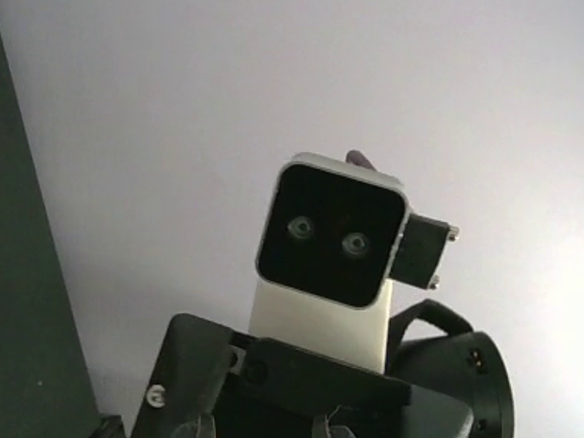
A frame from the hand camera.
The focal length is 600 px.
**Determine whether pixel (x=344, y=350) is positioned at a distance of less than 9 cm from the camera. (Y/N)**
N

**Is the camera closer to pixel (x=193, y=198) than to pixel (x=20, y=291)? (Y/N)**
N

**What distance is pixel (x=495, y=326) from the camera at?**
74.0 cm

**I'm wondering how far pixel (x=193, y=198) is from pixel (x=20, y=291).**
23.8 cm

